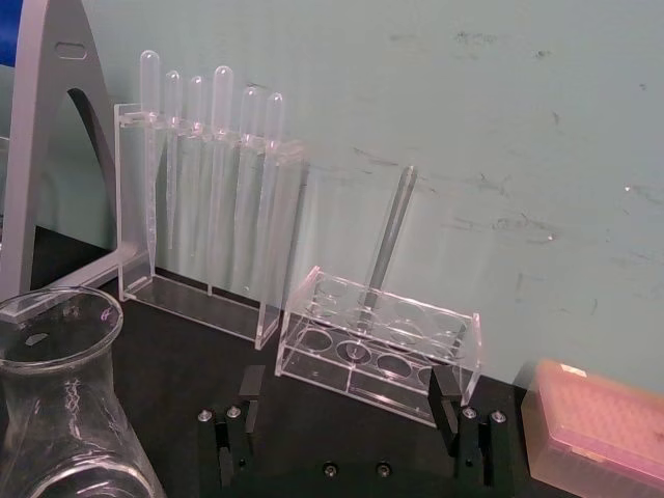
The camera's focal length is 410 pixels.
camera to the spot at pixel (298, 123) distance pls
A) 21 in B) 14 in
B) 14 in
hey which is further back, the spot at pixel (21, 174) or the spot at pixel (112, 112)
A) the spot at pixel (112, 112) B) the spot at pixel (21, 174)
A) the spot at pixel (112, 112)
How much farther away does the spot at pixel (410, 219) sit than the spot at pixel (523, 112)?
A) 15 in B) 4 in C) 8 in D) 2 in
D) 2 in
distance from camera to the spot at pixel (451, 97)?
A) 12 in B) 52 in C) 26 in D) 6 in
A) 12 in
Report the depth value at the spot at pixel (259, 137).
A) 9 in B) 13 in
B) 13 in
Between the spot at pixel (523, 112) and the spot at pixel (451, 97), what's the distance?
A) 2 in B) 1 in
A) 2 in
